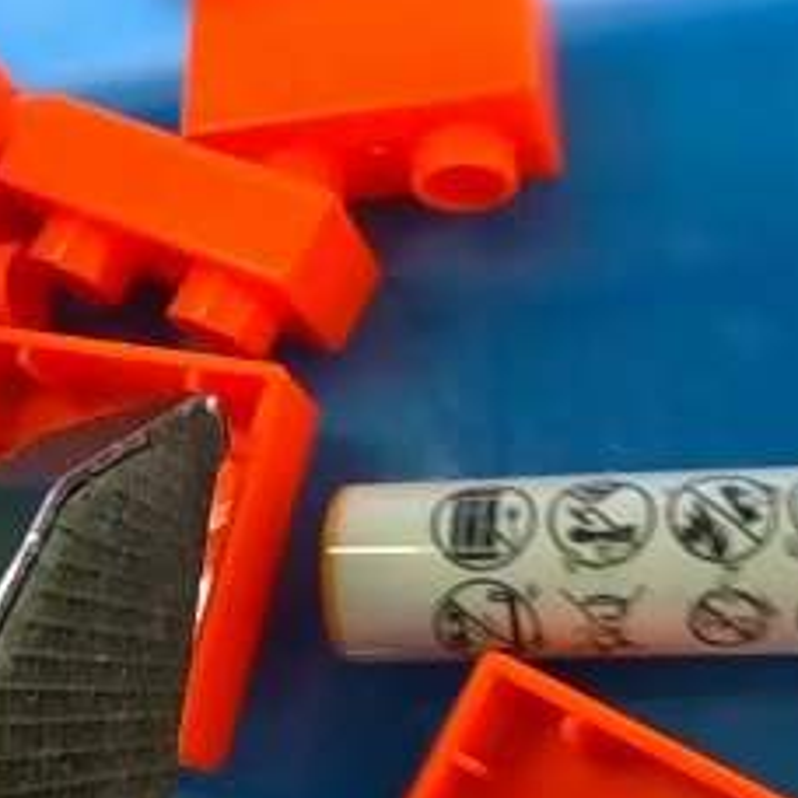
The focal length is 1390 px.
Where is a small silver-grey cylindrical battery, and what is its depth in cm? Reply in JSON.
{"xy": [652, 568], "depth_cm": 11.0}
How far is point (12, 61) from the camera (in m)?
0.14
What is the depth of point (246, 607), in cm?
12.1
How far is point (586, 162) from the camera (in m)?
0.14
